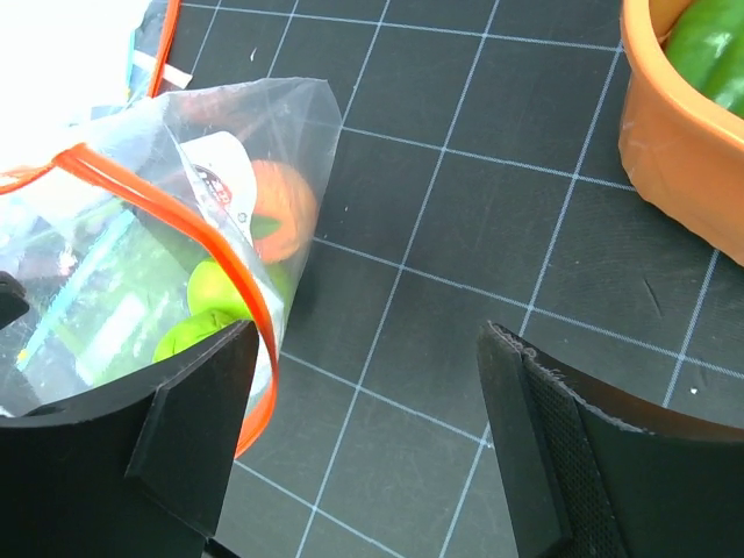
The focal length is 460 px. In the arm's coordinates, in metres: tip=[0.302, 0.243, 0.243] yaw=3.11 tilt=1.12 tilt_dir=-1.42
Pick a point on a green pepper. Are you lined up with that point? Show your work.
Green pepper: pixel (706, 40)
Spot straight below the gripper: (472, 358)
Offset right in the picture ≈ 0.152 m
Offset up in the picture ≈ 0.173 m
Picture right, in the arm's axes = (cos(yaw), sin(yaw)) = (cos(3.11), sin(3.11)) = (-1.000, 0.032)
Picture up, in the arm's axes = (-sin(yaw), cos(yaw)) = (-0.032, -1.000)
Move = offset right × picture right + offset up × picture up = 0.152 × (-1.000, 0.032) + 0.173 × (-0.032, -1.000) = (-0.158, -0.168) m
Target = tip + move = (0.302, 0.243) + (-0.158, -0.168) = (0.144, 0.075) m
Distance to move = √((-0.158)² + (-0.168)²) = 0.231 m
Lined up (within 0.02 m)? 0.231 ≥ 0.02, so no
